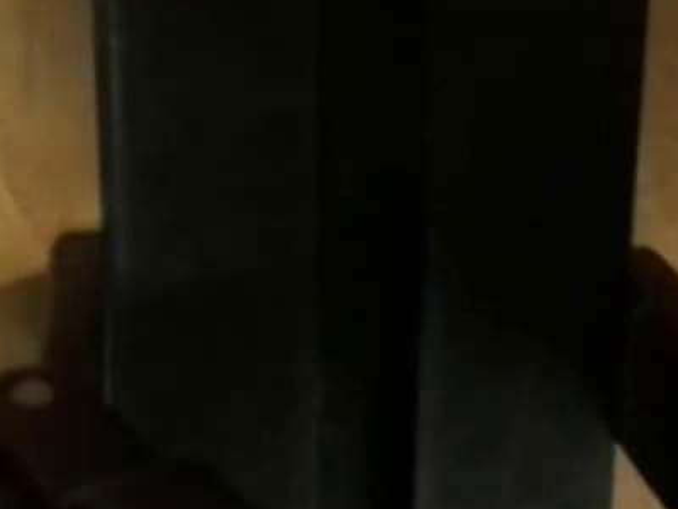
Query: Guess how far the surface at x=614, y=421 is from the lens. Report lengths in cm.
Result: 16.5cm
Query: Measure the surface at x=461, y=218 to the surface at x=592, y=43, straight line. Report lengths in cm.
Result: 2.5cm
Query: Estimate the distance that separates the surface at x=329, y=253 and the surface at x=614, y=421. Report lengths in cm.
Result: 4.2cm
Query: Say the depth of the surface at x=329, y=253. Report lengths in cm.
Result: 15.2cm
